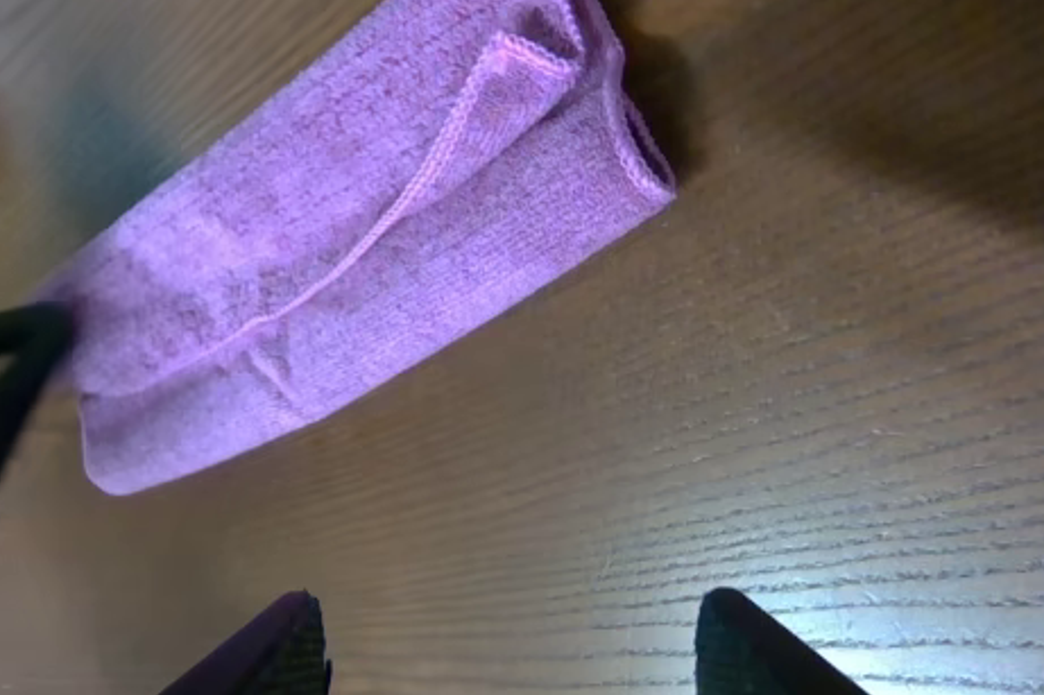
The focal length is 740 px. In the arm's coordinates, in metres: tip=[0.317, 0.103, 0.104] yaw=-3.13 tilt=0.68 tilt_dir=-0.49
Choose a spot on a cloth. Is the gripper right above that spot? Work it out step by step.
Cloth: at (445, 166)
Where the gripper would land: (761, 473)
Offset right in the image ≈ -0.088 m
Offset up in the image ≈ 0.081 m
Image right, in the arm's axes = (cos(yaw), sin(yaw)) = (cos(-3.13), sin(-3.13)) = (-1.000, -0.012)
Image up, in the arm's axes = (-sin(yaw), cos(yaw)) = (0.012, -1.000)
Move = offset right × image right + offset up × image up = -0.088 × (-1.000, -0.012) + 0.081 × (0.012, -1.000) = (0.089, -0.080) m
Goal = tip + move = (0.317, 0.103) + (0.089, -0.080) = (0.406, 0.023) m
Distance to move = √(0.089² + (-0.080)²) = 0.120 m
Lined up (within 0.02 m)? 0.120 ≥ 0.02, so no
